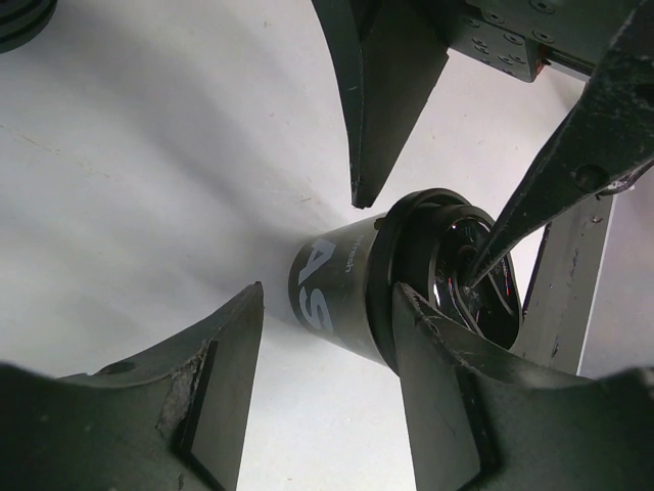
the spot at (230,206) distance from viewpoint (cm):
22.6
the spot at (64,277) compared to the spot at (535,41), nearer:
spot at (535,41)
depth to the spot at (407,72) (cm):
15.2
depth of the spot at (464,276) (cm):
16.4
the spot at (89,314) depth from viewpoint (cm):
18.3
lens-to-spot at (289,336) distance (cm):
24.2
